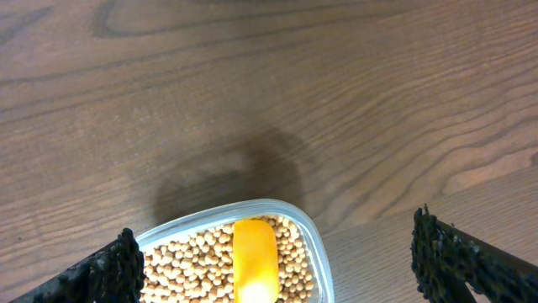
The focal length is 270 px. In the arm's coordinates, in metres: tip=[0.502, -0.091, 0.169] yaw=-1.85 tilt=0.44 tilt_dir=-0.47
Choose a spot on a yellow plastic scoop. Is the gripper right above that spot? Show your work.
Yellow plastic scoop: at (256, 280)
Spot straight below the gripper: (251, 185)
Offset right in the picture ≈ 0.001 m
Offset up in the picture ≈ -0.053 m
Picture right, in the arm's axes = (cos(yaw), sin(yaw)) = (cos(-1.85), sin(-1.85)) = (-0.276, -0.961)
Picture up, in the arm's axes = (-sin(yaw), cos(yaw)) = (0.961, -0.276)
Move = offset right × picture right + offset up × picture up = 0.001 × (-0.276, -0.961) + (-0.053) × (0.961, -0.276) = (-0.051, 0.014) m
Target = tip + move = (0.502, -0.091) + (-0.051, 0.014) = (0.451, -0.077) m
Length of the move = √((-0.051)² + 0.014²) = 0.053 m
Lined up (within 0.02 m)? 0.053 ≥ 0.02, so no
